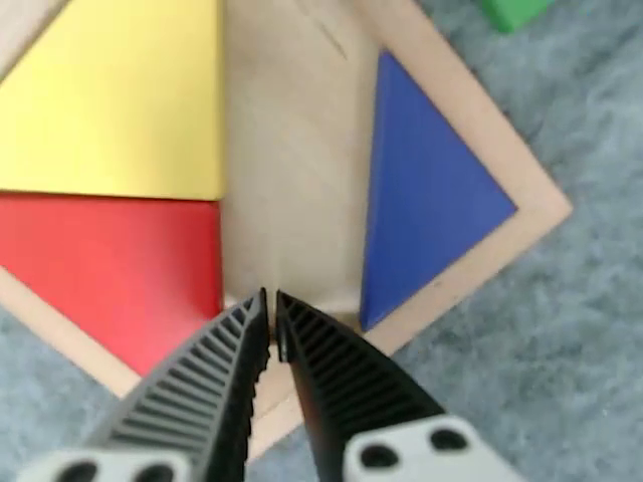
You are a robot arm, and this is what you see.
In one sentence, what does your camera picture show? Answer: It shows my gripper's black ridged fingers over a wooden puzzle tray with yellow, red and blue pieces in it, set on a grey surface.
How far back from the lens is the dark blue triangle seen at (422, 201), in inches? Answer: Looks like 4.3 in.
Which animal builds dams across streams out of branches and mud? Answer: The beaver
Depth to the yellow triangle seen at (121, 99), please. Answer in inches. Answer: Its depth is about 4.0 in.
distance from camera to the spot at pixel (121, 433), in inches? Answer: It's 3.1 in away.
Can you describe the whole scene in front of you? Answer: I'm looking down at a light wooden tray holding flat yellow, red and blue pieces, with an empty stretch of bare wood between them. The tray rests on a mottled grey surface, and part of a green object shows at the top right. The dark, ridged fingers of my gripper reach in from the bottom, with their tips close together.
